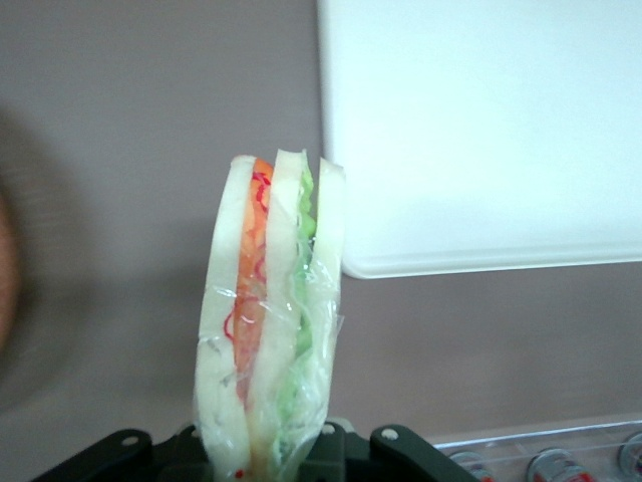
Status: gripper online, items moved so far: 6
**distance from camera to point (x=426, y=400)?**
0.38 meters

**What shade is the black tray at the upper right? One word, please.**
White

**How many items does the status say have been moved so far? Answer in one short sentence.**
The status says 6 items have been moved so far.

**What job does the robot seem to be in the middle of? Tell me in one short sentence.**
It seems to be picking up or moving a wrapped sandwich.

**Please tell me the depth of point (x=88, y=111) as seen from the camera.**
0.31 meters

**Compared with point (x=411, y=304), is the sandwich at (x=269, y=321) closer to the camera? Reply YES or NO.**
YES

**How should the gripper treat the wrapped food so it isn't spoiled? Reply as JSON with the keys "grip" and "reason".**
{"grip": "gentle", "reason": "soft bread can be squashed and the filling pushed out"}

